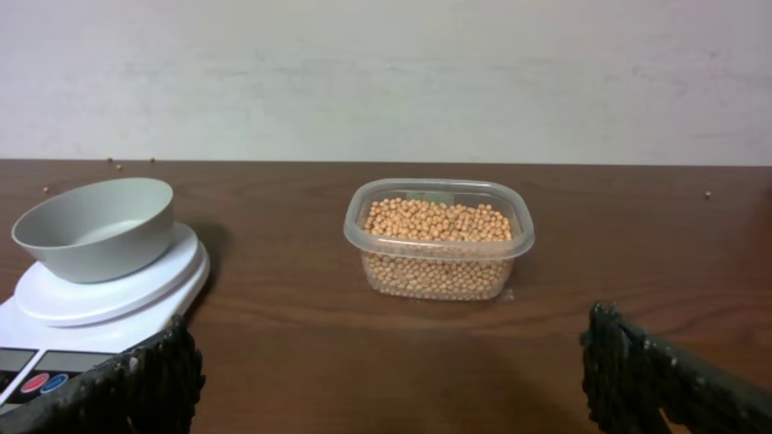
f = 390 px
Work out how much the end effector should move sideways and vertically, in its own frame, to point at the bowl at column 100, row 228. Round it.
Left 0.28 m, then down 0.10 m.
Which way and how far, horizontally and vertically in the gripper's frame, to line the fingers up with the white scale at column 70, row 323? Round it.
Left 0.24 m, then down 0.13 m.
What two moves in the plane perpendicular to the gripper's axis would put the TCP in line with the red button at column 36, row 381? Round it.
Left 0.24 m, then down 0.14 m.
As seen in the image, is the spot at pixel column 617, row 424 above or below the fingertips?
Below.
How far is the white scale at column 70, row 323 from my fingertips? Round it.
About 0.31 m.
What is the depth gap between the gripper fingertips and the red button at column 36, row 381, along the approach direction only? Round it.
About 0.12 m.
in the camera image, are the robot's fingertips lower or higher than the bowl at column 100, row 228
Lower.
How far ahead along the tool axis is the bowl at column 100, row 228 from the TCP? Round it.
About 0.27 m.
